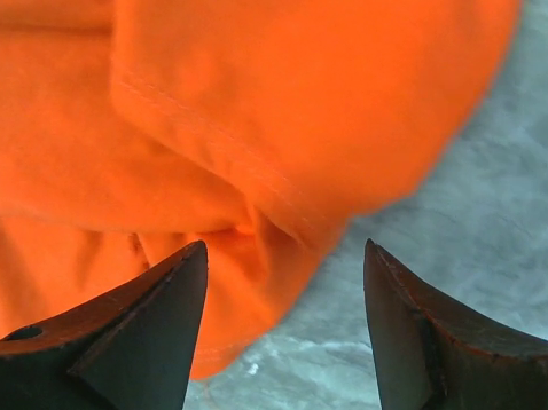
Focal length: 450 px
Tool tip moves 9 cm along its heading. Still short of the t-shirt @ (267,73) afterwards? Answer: nope
